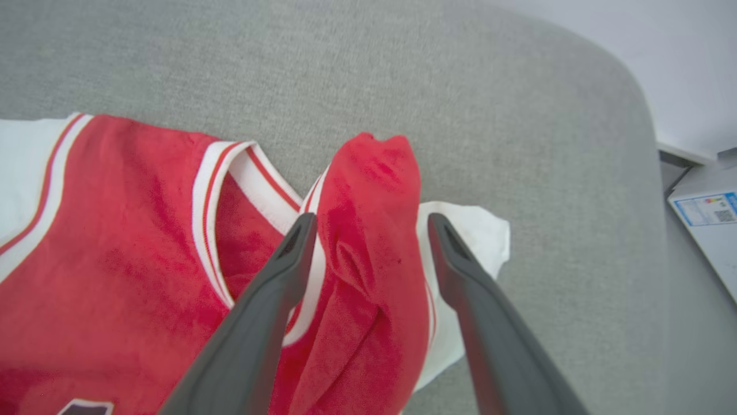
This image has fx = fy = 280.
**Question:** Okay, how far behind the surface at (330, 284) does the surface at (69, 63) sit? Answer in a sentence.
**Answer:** I'd say 2.3 cm.

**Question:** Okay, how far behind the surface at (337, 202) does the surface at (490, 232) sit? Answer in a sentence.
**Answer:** I'd say 3.2 cm.

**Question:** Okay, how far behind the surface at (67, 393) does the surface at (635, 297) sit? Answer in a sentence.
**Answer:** I'd say 7.5 cm.

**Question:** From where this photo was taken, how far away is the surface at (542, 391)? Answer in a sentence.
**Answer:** The depth is 5.3 cm.

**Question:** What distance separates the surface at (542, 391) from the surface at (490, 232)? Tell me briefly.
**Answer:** approx 11.1 cm

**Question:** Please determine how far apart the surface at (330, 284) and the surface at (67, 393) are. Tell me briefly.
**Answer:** Roughly 12.7 cm in a straight line.

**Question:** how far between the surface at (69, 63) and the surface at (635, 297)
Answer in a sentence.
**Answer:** It comes to 39.7 cm.

